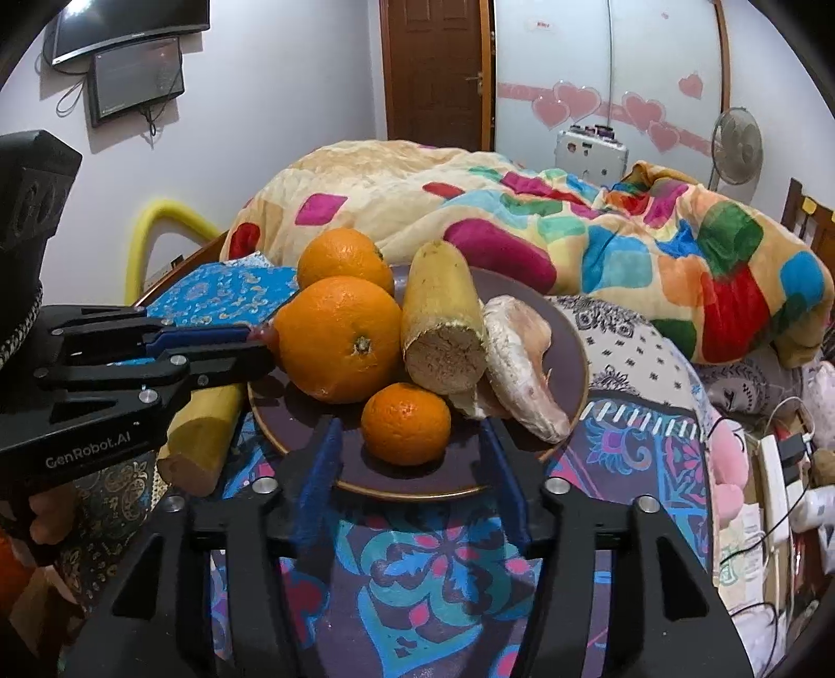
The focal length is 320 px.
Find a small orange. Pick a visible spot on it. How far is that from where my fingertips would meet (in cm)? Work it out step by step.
Where the fingertips would meet: at (411, 435), depth ≈ 12.9 cm
Small orange: at (407, 422), depth ≈ 12.0 cm
Forward = object depth - fingertip depth = 12.0 - 12.9 = -0.9 cm
Right of the fingertips ≈ -0.2 cm
Down from the fingertips ≈ -0.8 cm
Straight-line distance = √(forward² + right² + down²) = √((-0.9)² + (-0.2)² + (-0.8)²) = 1.2 cm
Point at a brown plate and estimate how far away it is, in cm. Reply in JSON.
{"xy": [288, 415], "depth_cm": 15.1}
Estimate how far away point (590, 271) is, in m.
0.401
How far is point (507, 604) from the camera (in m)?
0.091
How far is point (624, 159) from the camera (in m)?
1.080
